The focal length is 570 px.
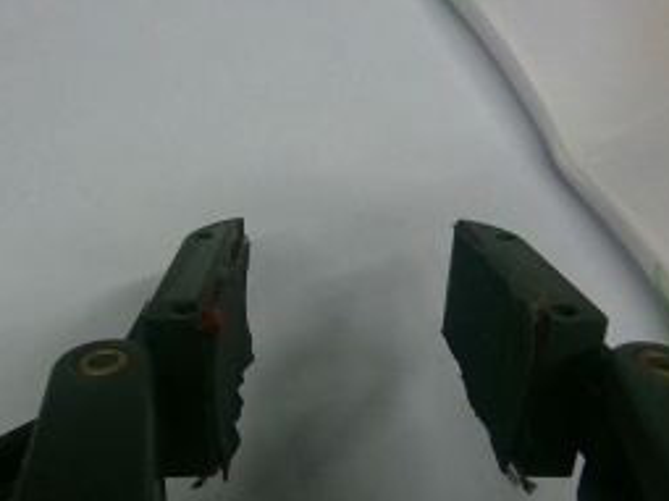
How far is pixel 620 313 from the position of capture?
14.4 centimetres

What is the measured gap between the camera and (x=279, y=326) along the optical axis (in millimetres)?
132

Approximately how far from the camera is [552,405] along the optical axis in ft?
0.250

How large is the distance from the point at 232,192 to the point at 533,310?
90mm

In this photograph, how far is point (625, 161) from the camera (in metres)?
0.156

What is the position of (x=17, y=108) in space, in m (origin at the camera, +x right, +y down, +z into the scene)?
(-0.087, -0.039, 0.149)

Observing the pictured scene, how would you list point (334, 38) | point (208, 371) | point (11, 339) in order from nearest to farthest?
point (208, 371), point (11, 339), point (334, 38)

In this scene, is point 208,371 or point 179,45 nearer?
point 208,371

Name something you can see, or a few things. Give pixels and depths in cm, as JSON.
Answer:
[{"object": "bare white sheet", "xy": [6, 106], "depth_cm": 14.9}]

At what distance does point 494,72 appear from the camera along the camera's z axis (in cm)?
16.8

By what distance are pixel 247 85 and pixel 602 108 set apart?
0.323 ft

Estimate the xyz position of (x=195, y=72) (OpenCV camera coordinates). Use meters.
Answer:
(-0.039, -0.050, 0.159)

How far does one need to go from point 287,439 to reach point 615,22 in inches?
6.01

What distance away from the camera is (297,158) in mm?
150

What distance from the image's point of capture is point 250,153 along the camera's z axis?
15.0 cm

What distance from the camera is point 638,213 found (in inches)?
5.89

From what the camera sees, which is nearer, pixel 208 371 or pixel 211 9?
pixel 208 371

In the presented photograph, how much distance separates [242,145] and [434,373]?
7.5 cm
